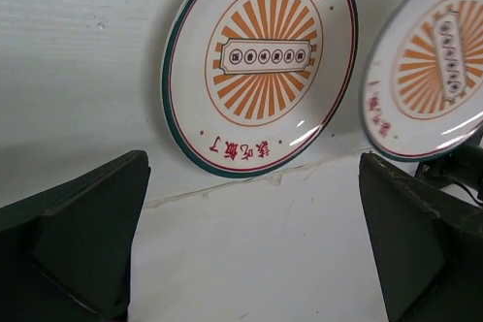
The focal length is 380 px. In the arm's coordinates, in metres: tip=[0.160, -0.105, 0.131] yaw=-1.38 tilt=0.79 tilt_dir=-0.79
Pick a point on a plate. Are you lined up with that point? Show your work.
Plate: pixel (260, 51)
Going straight down, the gripper lands at: (131, 74)
Error right in the image ≈ 0.096 m
Error up in the image ≈ -0.004 m
Image right, in the arm's axes = (cos(yaw), sin(yaw)) = (cos(-1.38), sin(-1.38)) = (0.190, -0.982)
Image up, in the arm's axes = (-sin(yaw), cos(yaw)) = (0.982, 0.190)
Move = error right * image right + error up * image up = 0.096 * (0.190, -0.982) + (-0.004) * (0.982, 0.190) = (0.014, -0.095) m
Goal = tip + move = (0.160, -0.105) + (0.014, -0.095) = (0.174, -0.200) m
Length of the move = sqrt(0.014^2 + (-0.095)^2) = 0.096 m
Lined up (within 0.02 m)? 0.096 >= 0.02, so no
